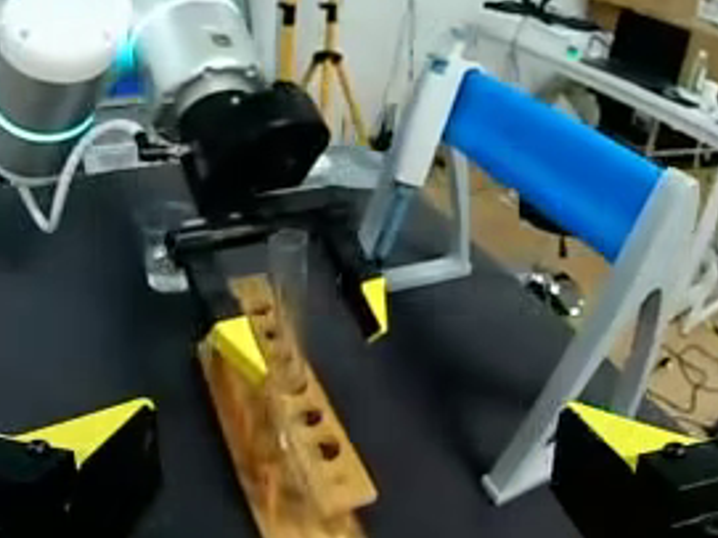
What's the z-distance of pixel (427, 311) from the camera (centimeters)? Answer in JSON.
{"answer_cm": 61.3}
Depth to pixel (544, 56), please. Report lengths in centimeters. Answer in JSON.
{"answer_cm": 211.8}
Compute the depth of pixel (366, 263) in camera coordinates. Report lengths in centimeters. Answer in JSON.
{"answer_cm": 38.3}
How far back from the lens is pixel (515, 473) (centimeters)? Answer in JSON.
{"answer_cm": 39.6}
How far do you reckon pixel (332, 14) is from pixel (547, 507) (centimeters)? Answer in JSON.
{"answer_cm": 202.7}
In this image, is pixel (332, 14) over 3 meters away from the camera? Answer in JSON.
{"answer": false}
